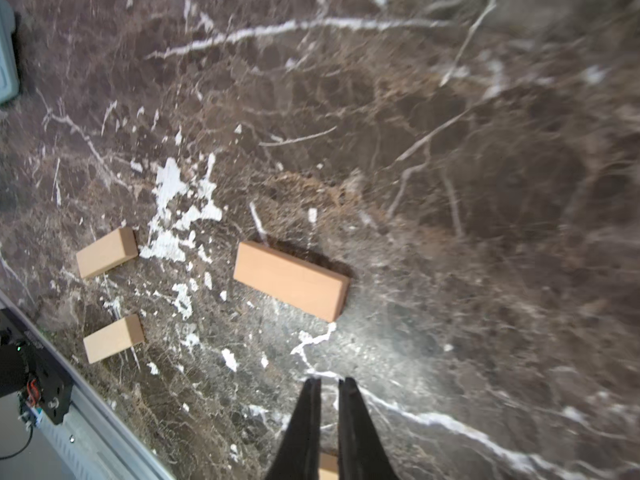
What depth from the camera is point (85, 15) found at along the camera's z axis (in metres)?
0.307

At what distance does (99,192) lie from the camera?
1.040ft

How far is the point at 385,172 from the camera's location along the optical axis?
176 mm

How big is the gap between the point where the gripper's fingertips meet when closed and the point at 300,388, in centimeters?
13.5

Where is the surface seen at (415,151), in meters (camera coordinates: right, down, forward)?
(0.060, -0.052, 0.168)

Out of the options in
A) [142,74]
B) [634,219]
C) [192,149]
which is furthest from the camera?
[142,74]

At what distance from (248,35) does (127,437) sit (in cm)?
41.8

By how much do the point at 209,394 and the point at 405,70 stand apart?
0.300 metres

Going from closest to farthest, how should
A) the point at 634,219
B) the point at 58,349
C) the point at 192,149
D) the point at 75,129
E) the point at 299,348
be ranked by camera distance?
the point at 634,219 < the point at 299,348 < the point at 192,149 < the point at 75,129 < the point at 58,349

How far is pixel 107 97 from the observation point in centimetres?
30.0

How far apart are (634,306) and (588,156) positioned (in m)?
0.073

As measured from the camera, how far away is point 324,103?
192 mm

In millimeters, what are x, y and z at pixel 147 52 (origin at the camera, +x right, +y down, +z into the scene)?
(-169, -172, 268)

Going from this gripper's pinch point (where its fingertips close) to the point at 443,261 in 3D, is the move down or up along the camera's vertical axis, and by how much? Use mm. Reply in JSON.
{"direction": "up", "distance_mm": 39}

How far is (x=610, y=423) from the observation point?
0.442 ft

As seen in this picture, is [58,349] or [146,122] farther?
[58,349]

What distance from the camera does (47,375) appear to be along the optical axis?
1.227ft

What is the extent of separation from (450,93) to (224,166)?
0.586ft

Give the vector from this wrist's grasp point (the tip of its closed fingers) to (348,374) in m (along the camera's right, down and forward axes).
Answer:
(0.018, 0.041, 0.101)

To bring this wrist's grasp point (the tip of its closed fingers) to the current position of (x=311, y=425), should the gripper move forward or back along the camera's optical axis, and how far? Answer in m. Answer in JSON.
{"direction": "back", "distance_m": 0.023}

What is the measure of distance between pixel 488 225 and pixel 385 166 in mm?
70

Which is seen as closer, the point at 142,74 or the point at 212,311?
the point at 212,311

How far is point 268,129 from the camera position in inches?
8.40

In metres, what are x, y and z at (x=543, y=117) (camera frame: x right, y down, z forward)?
(0.119, -0.061, 0.139)

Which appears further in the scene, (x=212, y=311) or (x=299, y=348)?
(x=212, y=311)

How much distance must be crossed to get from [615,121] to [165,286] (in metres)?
0.350

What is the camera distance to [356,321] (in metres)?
0.191
